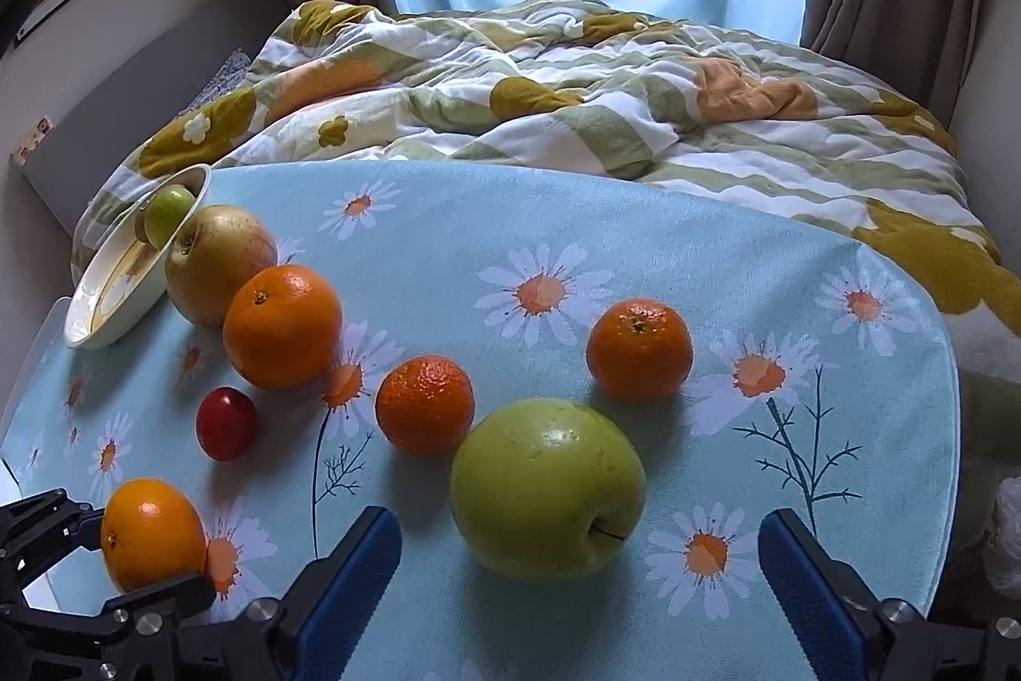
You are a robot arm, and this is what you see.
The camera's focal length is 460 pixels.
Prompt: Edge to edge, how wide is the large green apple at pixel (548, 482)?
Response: 5.2 cm.

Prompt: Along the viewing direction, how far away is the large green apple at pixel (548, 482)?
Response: 10.7 cm.

